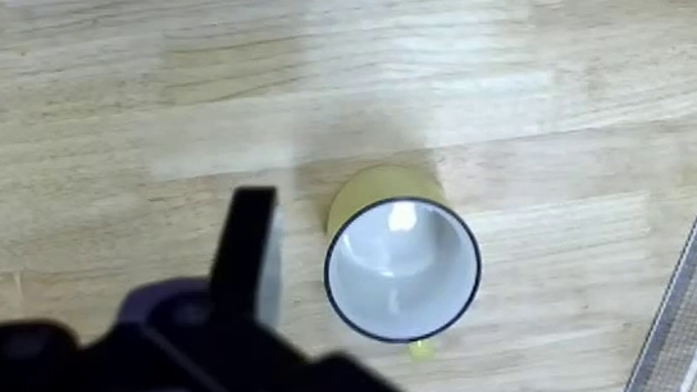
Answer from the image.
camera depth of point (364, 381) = 0.097 m.
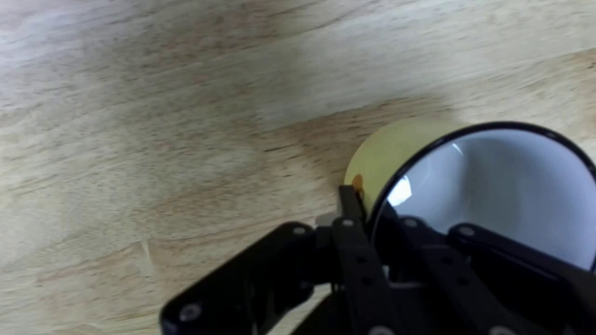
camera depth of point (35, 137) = 0.220 m.
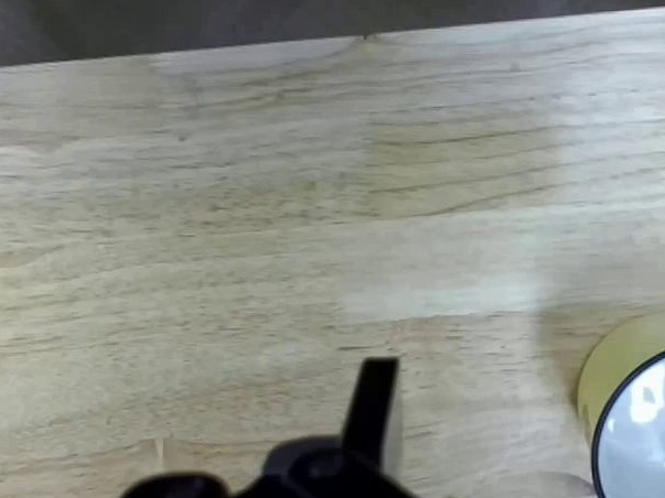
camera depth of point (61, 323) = 0.430 m.
